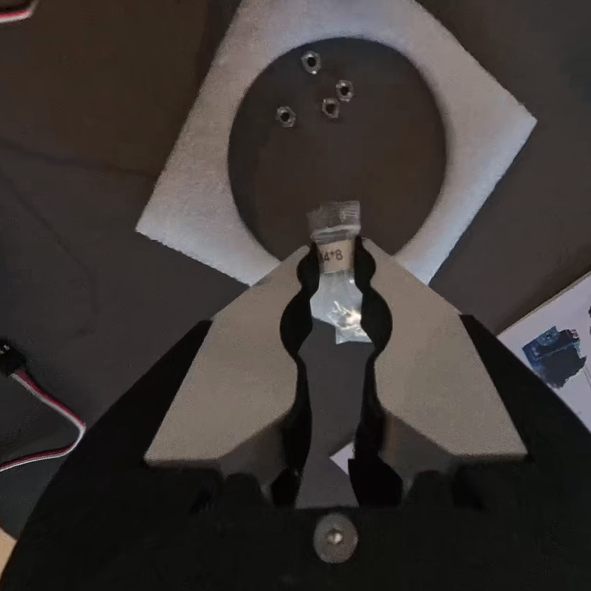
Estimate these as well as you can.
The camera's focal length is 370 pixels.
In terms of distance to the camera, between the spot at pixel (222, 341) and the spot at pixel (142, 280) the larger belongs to the spot at pixel (142, 280).
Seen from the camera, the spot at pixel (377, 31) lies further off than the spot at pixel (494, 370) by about 53 millimeters.
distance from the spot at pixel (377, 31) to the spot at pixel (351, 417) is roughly 180 millimeters
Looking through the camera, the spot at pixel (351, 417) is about 206 millimeters away.
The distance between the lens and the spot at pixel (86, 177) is 146 millimeters.
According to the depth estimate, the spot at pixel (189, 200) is 147 millimeters from the camera.
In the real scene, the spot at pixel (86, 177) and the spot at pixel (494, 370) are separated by 150 millimeters, point to point.
